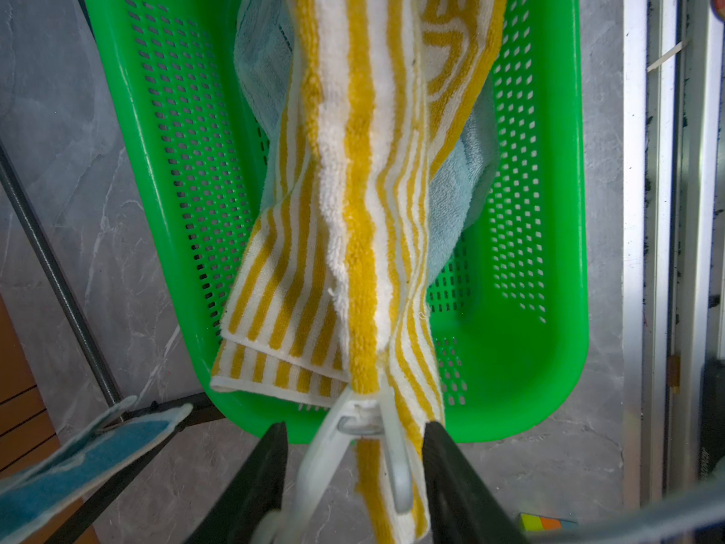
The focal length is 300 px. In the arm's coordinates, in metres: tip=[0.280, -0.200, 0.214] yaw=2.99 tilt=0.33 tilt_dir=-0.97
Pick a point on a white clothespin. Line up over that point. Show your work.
White clothespin: at (355, 424)
Spot straight below the gripper: (360, 432)
Gap right in the picture ≈ -0.002 m
Gap up in the picture ≈ 0.001 m
Picture right, in the arm's axes = (cos(yaw), sin(yaw)) = (cos(2.99), sin(2.99)) = (-0.989, 0.151)
Picture up, in the arm's axes = (-sin(yaw), cos(yaw)) = (-0.151, -0.989)
Move = gap right × picture right + gap up × picture up = -0.002 × (-0.989, 0.151) + 0.001 × (-0.151, -0.989) = (0.002, -0.001) m
Goal = tip + move = (0.280, -0.200) + (0.002, -0.001) = (0.282, -0.201) m
Length of the move = √(0.002² + (-0.001)²) = 0.002 m
Lined up to begin with (within 0.02 m)? 0.002 < 0.02, so yes
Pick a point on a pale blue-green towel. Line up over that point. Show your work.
Pale blue-green towel: at (454, 188)
Spot straight below the gripper: (360, 432)
Gap right in the picture ≈ 0.034 m
Gap up in the picture ≈ 0.072 m
Picture right, in the arm's axes = (cos(yaw), sin(yaw)) = (cos(2.99), sin(2.99)) = (-0.989, 0.151)
Picture up, in the arm's axes = (-sin(yaw), cos(yaw)) = (-0.151, -0.989)
Move = gap right × picture right + gap up × picture up = 0.034 × (-0.989, 0.151) + 0.072 × (-0.151, -0.989) = (-0.044, -0.066) m
Goal = tip + move = (0.280, -0.200) + (-0.044, -0.066) = (0.236, -0.266) m
Length of the move = √((-0.044)² + (-0.066)²) = 0.079 m
Lined up to begin with (within 0.02 m)? 0.079 ≥ 0.02, so no
